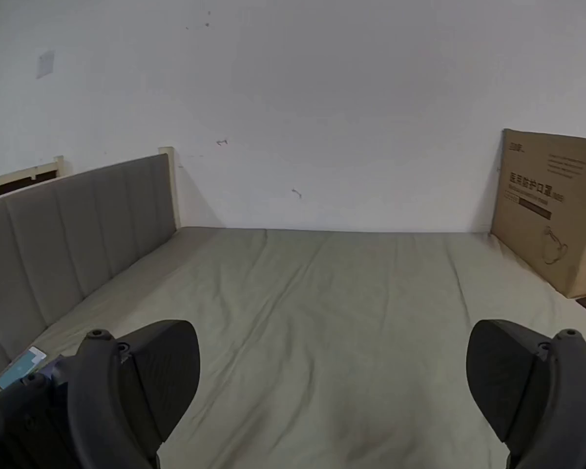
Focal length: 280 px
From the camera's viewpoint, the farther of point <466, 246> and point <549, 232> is point <466, 246>.
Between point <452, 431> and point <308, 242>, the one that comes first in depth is point <452, 431>.
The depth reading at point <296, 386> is 0.467 meters.
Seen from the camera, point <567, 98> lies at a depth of 0.765 meters.
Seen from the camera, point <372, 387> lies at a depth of 0.448 meters.
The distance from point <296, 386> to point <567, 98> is 1.628 meters.
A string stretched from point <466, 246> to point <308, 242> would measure 0.634 meters.
